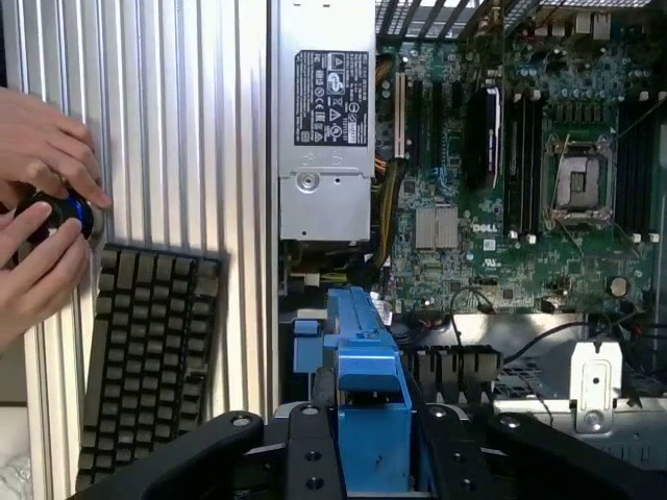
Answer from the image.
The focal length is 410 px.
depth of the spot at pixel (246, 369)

46.2 centimetres

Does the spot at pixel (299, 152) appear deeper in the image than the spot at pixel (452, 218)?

Nope

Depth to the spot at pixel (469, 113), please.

40.7 centimetres

